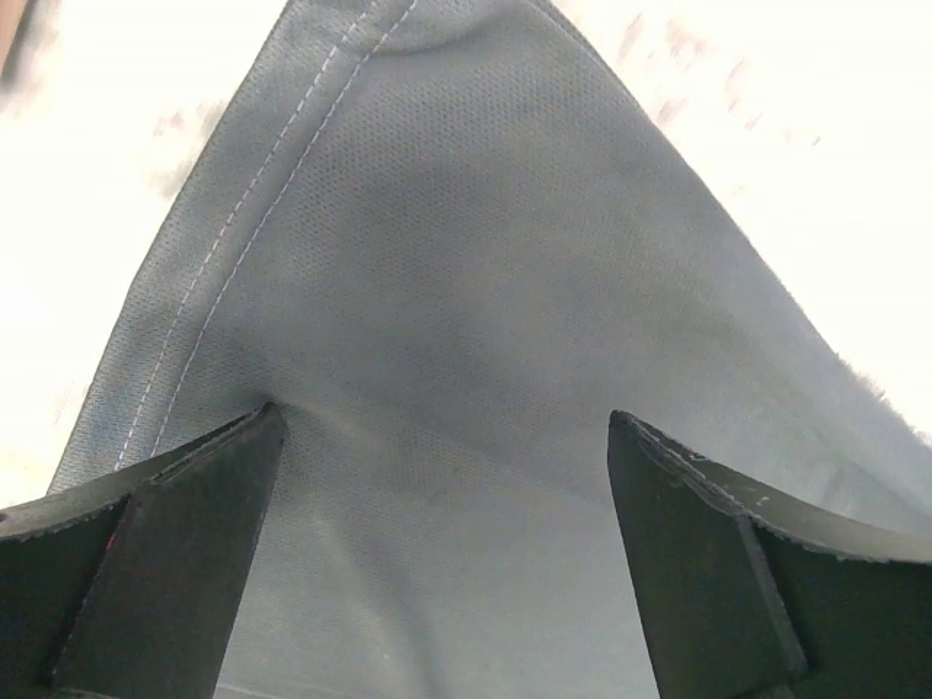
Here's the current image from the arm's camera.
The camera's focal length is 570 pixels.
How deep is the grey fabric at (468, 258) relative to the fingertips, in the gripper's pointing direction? 3.3 cm
